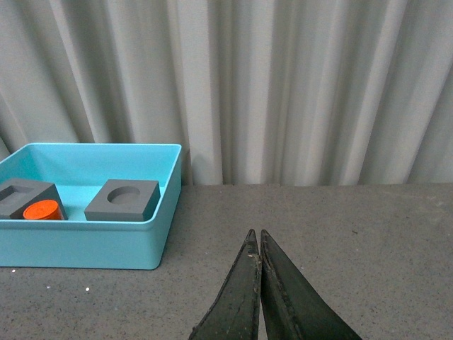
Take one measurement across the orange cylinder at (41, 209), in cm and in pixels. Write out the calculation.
True size ≈ 5.2 cm
Opposite edges: (25, 209), (60, 210)
Size in pixels = √((60 - 25)² + (210 - 209)²) = 35 px
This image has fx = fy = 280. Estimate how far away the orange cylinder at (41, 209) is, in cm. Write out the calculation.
Distance from the camera = focal length × true size / size in pixels = 280 × 5.2 / 35 = 41.6 cm
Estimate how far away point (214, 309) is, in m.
0.064
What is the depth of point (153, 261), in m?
0.414
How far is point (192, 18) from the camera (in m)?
0.466
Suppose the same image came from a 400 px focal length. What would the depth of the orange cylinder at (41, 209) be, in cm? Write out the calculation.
Distance from the camera = focal length × true size / size in pixels = 400 × 5.2 / 35 = 59.4 cm
